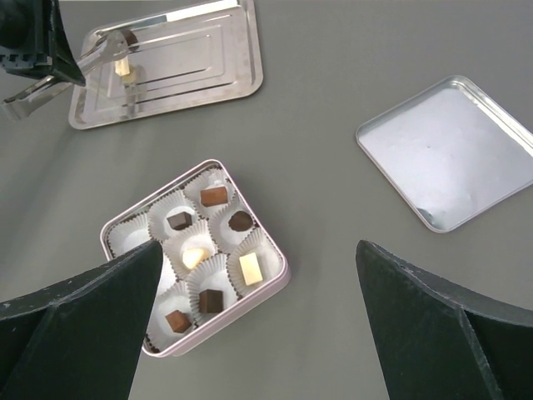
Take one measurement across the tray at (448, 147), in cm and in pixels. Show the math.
Actual size ~ 18.7 cm
Opposite edges: (394, 185), (512, 116)
Size in pixels = sqrt((512 - 394)**2 + (185 - 116)**2) = 137 px
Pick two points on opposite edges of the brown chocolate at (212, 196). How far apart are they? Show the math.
Actual size ~ 3.5 cm
Opposite edges: (201, 199), (226, 194)
Size in pixels = sqrt((226 - 201)**2 + (199 - 194)**2) = 25 px
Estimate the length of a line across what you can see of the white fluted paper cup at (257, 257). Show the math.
Actual size ~ 6.6 cm
Opposite edges: (230, 279), (273, 246)
Size in pixels = sqrt((273 - 230)**2 + (279 - 246)**2) = 54 px
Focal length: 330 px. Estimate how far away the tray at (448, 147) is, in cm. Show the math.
Depth = focal length * actual size / size in pixels = 330 * 18.7 / 137 = 45.0 cm
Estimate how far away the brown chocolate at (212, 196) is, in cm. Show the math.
Depth = focal length * actual size / size in pixels = 330 * 3.5 / 25 = 46.2 cm
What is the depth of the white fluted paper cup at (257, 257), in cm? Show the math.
Depth = focal length * actual size / size in pixels = 330 * 6.6 / 54 = 40.3 cm
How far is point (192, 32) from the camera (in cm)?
61.8
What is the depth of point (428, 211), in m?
0.408
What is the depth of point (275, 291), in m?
0.386
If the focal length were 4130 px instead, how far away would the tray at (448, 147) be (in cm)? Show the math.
Depth = focal length * actual size / size in pixels = 4130 * 18.7 / 137 = 563.7 cm
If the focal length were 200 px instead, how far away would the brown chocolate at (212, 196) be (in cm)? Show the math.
Depth = focal length * actual size / size in pixels = 200 * 3.5 / 25 = 28.0 cm
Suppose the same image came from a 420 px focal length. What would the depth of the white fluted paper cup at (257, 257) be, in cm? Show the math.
Depth = focal length * actual size / size in pixels = 420 * 6.6 / 54 = 51.3 cm
